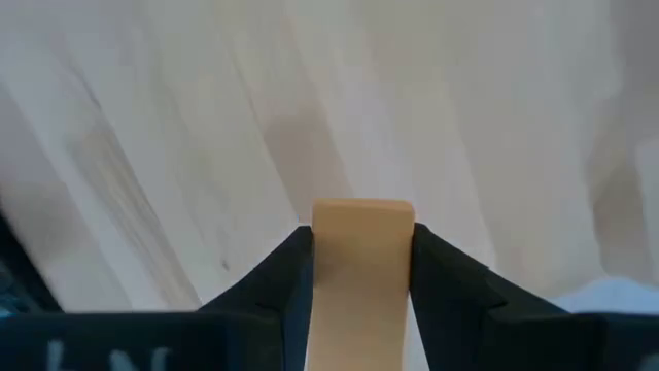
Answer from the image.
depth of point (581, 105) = 260 mm
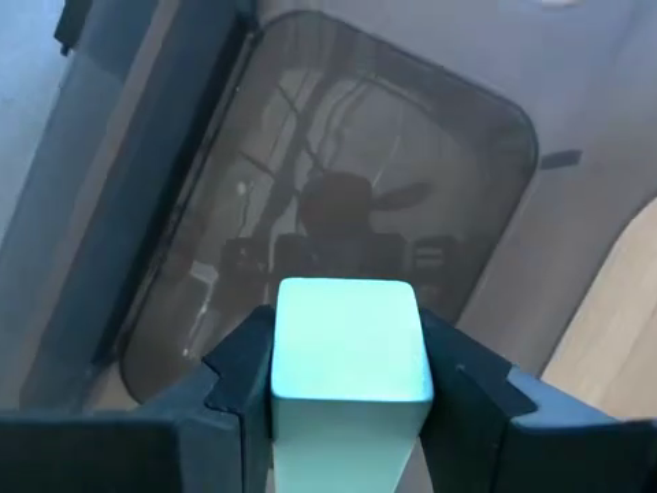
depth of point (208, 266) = 186 mm
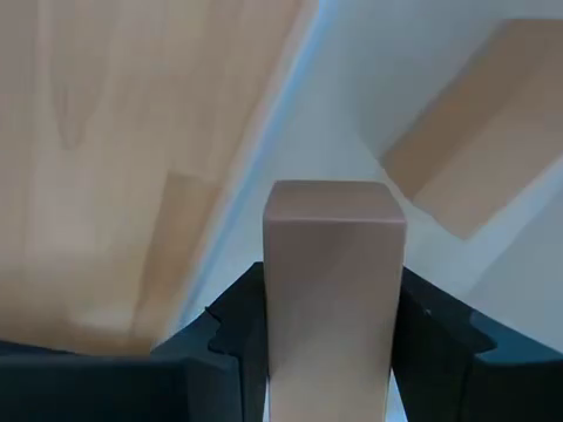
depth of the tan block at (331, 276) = 80 mm
